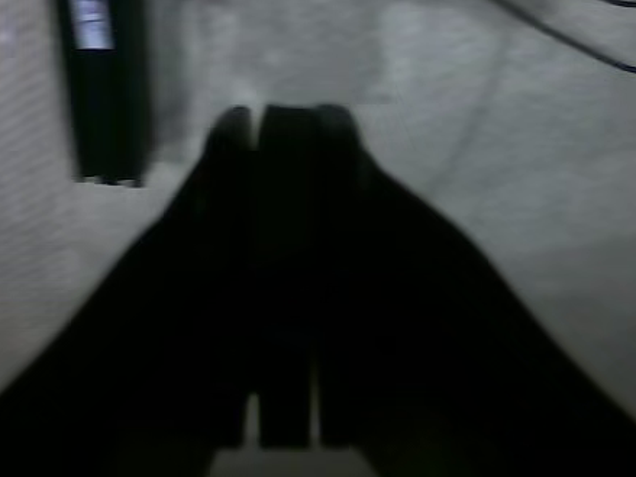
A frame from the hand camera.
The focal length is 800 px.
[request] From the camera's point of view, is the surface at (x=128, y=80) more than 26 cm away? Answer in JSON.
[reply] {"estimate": true}
